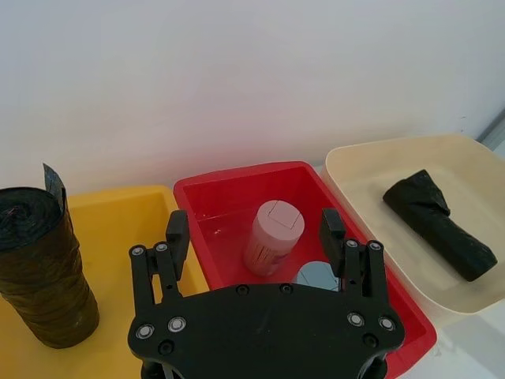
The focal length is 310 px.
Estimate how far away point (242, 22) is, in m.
0.31
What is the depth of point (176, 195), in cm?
35.4
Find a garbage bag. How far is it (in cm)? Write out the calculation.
Position in the image: (439, 225)
Edges: (400, 180), (479, 276)
Size in pixels = √((479 − 400)² + (276 − 180)²) = 124 px
Physical size ≈ 17.6 cm
Distance = focal length × physical size / size in pixels = 310 × 17.6 / 124 = 44.0 cm
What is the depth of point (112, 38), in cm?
26.2
